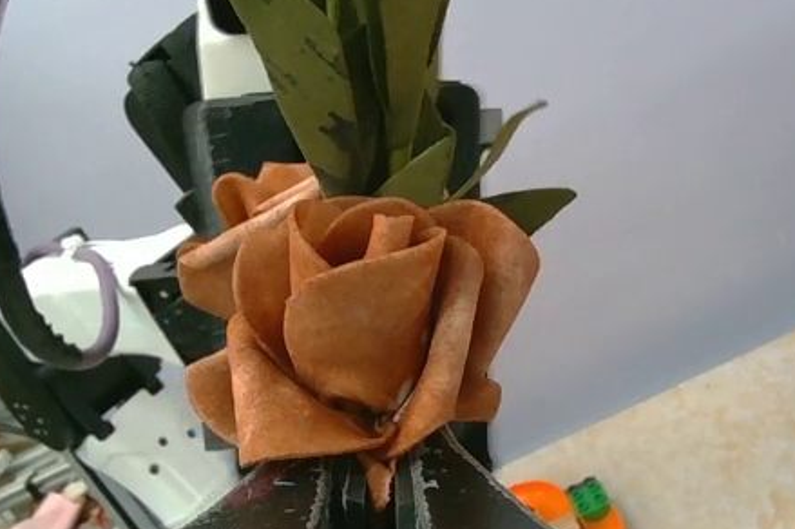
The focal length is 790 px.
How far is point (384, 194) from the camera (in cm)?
11.8
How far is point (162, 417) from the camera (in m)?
0.532
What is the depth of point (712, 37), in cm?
74.2
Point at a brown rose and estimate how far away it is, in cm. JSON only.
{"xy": [375, 290], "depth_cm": 10.0}
